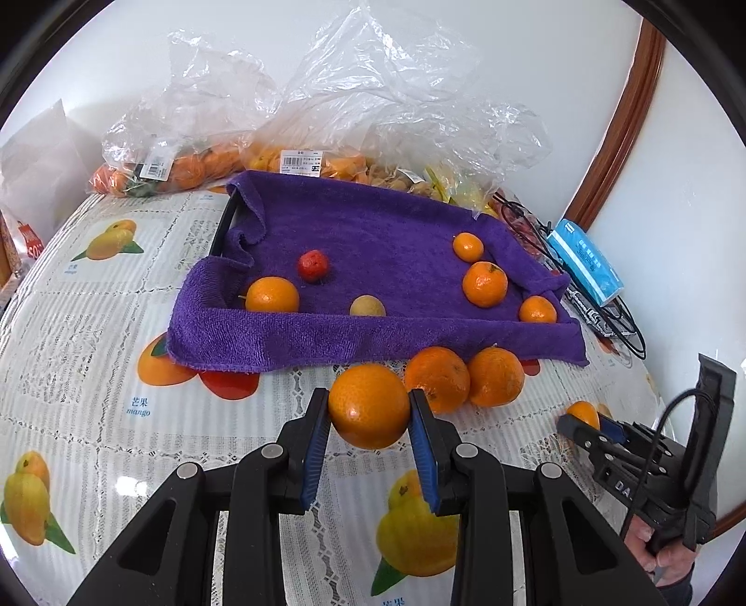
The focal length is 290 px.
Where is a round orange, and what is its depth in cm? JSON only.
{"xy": [369, 400], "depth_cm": 9.6}
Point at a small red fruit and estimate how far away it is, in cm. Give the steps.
Pixel: (312, 264)
Edges: (300, 275), (326, 256)
Span in the image = √((326 - 300)² + (275 - 256)²) = 32 px
Actual span ≈ 2.3 cm
Depth = focal length × actual span / span in the image = 290 × 2.3 / 32 = 20.8 cm
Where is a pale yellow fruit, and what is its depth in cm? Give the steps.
Pixel: (363, 306)
Edges: (351, 305), (383, 306)
Span in the image = √((383 - 351)² + (306 - 305)²) = 32 px
Actual span ≈ 2.1 cm
Depth = focal length × actual span / span in the image = 290 × 2.1 / 32 = 19.0 cm
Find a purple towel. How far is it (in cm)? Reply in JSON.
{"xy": [384, 243], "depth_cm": 28.3}
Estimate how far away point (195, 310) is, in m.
0.130
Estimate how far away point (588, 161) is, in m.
0.459
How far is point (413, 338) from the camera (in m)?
0.175
